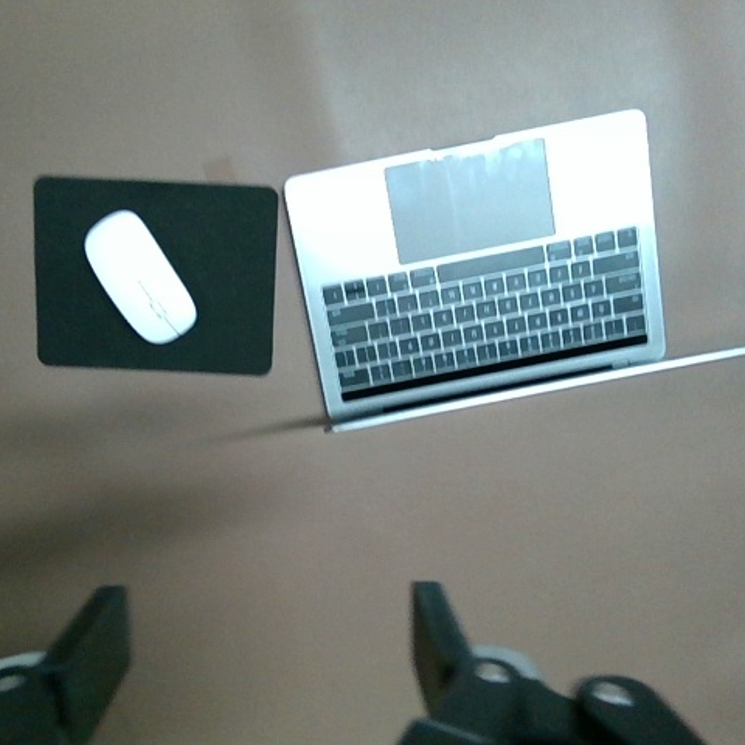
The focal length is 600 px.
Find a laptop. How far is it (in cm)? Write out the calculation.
Location: (481, 267)
Edges: (307, 304), (656, 236)
Apparent size = sqrt((656 - 307)^2 + (304 - 236)^2) = 356 px
Actual size ≈ 30.2 cm
Distance from the camera = focal length * actual size / apparent size = 600 * 30.2 / 356 = 50.9 cm
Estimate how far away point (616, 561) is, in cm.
56.4
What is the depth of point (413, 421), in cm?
53.9
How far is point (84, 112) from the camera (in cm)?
49.1
